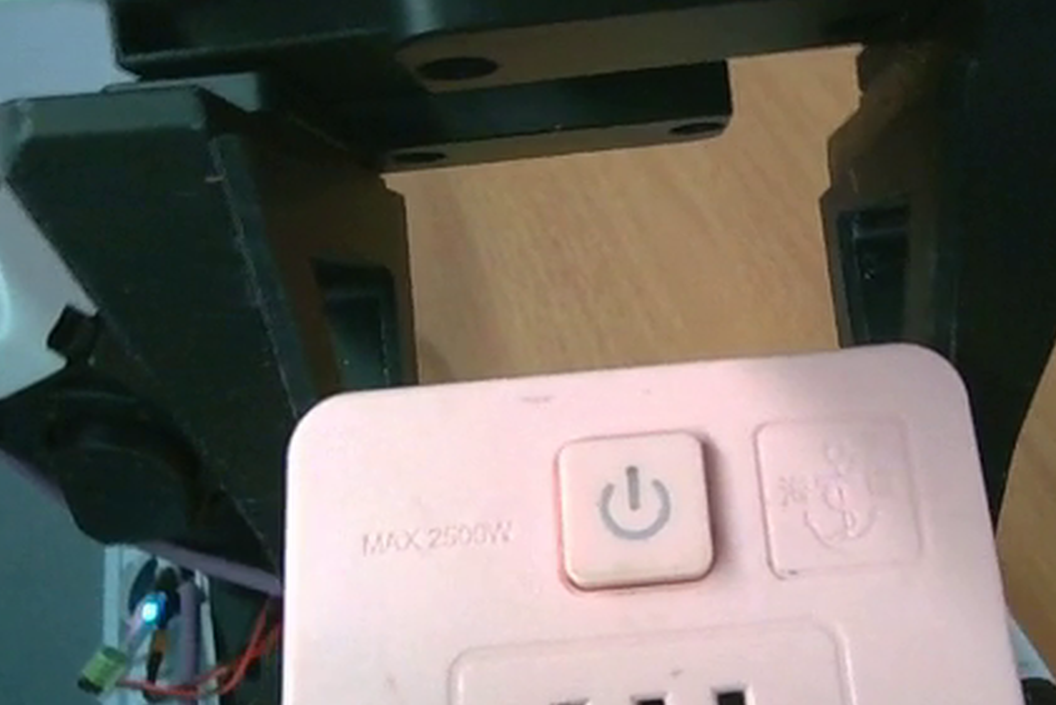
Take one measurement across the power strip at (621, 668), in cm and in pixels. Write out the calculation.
Real size ≈ 5.8 cm
Edge pixels: (287, 668), (1014, 668)
Apparent size = 1014 − 287 = 727 px
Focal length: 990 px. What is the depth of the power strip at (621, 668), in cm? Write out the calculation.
Depth = focal length × real size ÷ apparent size = 990 × 5.8 ÷ 727 = 7.9 cm
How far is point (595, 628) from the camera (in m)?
0.079
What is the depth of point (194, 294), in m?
0.096
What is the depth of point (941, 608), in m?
0.079
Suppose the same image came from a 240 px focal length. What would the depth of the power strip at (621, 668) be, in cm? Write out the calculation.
Depth = focal length × real size ÷ apparent size = 240 × 5.8 ÷ 727 = 1.9 cm
